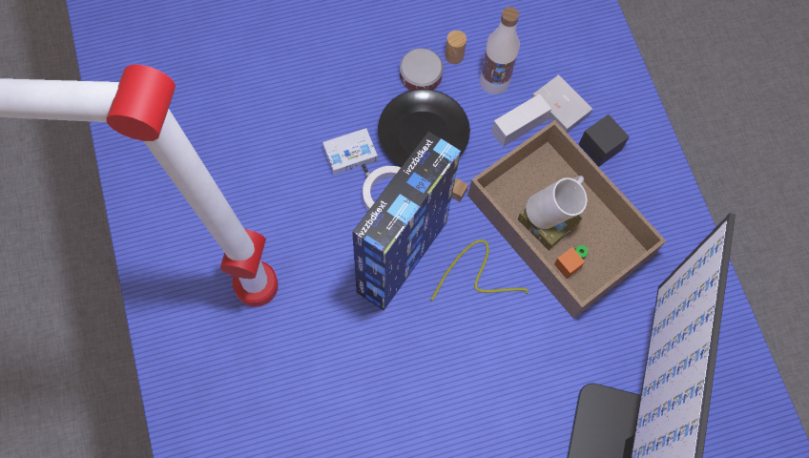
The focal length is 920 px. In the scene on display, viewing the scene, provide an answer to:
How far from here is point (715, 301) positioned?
3.962 ft

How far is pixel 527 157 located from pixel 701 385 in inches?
26.96

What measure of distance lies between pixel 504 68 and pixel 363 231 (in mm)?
522

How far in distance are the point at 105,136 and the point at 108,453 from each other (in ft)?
2.942

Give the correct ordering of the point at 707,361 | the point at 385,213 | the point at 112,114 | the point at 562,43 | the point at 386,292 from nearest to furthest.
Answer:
the point at 112,114
the point at 707,361
the point at 385,213
the point at 386,292
the point at 562,43

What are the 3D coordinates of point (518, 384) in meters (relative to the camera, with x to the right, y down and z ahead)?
(0.199, 0.270, 1.603)

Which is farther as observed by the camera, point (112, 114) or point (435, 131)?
point (435, 131)

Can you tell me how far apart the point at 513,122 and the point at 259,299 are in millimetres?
574

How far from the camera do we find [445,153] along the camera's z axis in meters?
1.414

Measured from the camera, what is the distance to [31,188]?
249.4 cm

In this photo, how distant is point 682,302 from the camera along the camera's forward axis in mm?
1373

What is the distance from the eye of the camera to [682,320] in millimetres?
1349

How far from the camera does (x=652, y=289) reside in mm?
1671

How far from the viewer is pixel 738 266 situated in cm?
247.2

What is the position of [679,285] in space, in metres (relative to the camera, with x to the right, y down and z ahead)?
(0.423, 0.087, 1.415)

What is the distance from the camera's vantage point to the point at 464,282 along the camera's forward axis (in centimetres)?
166.6

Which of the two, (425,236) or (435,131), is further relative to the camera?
(435,131)
